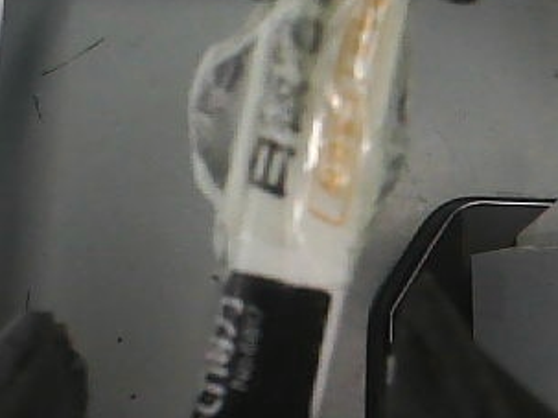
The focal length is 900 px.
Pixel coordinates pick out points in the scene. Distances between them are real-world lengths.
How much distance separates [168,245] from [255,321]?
102.5 cm

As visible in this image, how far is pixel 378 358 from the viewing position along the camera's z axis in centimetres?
103.8

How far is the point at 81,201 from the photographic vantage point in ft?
3.710

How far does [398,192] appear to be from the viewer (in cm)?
112.1

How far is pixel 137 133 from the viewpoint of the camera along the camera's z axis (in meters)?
1.149

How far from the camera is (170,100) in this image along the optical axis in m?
1.159

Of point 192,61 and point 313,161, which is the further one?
point 192,61

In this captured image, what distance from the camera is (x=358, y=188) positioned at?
0.344 ft

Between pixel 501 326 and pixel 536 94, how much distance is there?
428 mm

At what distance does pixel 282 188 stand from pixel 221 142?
1.6 cm

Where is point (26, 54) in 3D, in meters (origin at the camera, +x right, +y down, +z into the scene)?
(-0.335, -0.205, 1.178)

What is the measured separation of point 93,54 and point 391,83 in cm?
111.5

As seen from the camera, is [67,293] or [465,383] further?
[67,293]

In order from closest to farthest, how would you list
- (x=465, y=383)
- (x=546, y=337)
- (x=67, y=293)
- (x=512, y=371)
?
(x=465, y=383) → (x=546, y=337) → (x=512, y=371) → (x=67, y=293)

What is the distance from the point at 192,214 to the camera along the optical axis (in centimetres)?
112.5

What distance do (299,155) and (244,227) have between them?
11 mm

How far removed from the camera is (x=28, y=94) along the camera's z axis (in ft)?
3.823

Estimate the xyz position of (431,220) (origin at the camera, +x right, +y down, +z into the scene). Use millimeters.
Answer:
(179, 13, 1072)

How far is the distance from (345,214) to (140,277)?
102.4cm

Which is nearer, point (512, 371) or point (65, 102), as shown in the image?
point (512, 371)

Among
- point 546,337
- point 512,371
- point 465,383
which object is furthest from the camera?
point 512,371

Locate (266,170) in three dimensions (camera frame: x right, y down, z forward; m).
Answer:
(-0.002, -0.005, 0.105)

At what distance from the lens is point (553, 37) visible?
3.820 ft
